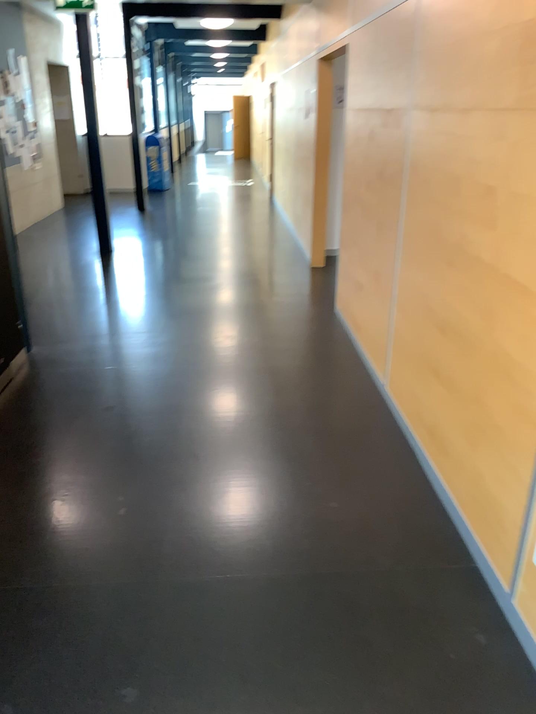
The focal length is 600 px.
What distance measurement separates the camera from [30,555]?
7.32ft

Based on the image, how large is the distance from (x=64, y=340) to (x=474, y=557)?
3204 millimetres

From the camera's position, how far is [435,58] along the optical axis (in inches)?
96.7

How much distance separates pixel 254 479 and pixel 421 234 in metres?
1.36

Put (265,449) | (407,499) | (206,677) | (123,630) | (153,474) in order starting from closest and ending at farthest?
(206,677), (123,630), (407,499), (153,474), (265,449)

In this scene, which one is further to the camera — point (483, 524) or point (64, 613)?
point (483, 524)

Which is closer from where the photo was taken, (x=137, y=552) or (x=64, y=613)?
(x=64, y=613)

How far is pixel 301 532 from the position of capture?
2363 millimetres

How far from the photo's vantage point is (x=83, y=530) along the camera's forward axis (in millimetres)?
2363

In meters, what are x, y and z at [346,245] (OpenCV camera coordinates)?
(0.57, -0.74, 4.24)

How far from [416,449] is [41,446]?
184 centimetres

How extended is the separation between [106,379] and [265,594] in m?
2.04

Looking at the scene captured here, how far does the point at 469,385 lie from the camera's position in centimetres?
221

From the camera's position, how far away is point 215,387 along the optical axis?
3.61m

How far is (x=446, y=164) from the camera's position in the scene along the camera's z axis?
2.37 m

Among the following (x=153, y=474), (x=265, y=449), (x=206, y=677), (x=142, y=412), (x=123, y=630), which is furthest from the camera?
(x=142, y=412)

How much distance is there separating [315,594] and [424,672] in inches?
16.9

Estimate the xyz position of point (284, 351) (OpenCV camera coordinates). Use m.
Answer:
(0.12, 0.02, 4.14)

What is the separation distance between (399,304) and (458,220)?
86cm

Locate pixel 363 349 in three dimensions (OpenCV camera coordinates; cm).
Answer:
(64, 0, 398)

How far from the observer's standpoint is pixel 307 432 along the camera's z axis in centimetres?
312

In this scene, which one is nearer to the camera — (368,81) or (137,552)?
(137,552)

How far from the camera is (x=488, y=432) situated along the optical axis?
2062 millimetres
